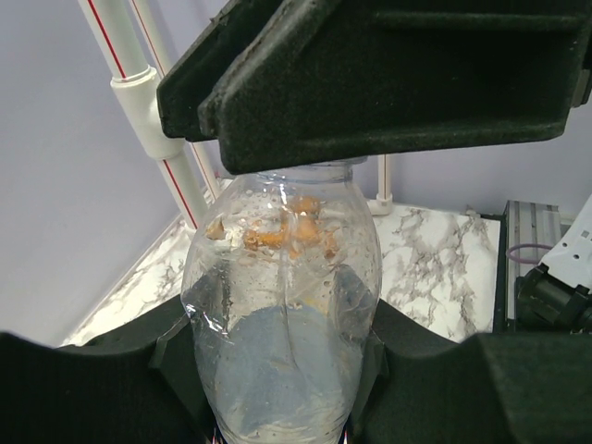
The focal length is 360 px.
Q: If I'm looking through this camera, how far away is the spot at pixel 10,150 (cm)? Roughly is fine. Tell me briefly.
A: Along the camera's viewing axis, the spot at pixel 10,150 is 56 cm out.
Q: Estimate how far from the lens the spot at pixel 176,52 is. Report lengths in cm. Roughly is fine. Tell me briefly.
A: The spot at pixel 176,52 appears at a camera distance of 83 cm.
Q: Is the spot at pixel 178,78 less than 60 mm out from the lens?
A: nope
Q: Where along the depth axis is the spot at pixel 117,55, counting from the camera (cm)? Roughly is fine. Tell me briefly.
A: From the viewpoint of this photo, the spot at pixel 117,55 is 24 cm away.
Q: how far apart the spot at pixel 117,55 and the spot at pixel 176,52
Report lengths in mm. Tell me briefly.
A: The distance from the spot at pixel 117,55 to the spot at pixel 176,52 is 673 mm.
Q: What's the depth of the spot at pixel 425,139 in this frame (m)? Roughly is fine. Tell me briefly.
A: The camera is separated from the spot at pixel 425,139 by 0.08 m.
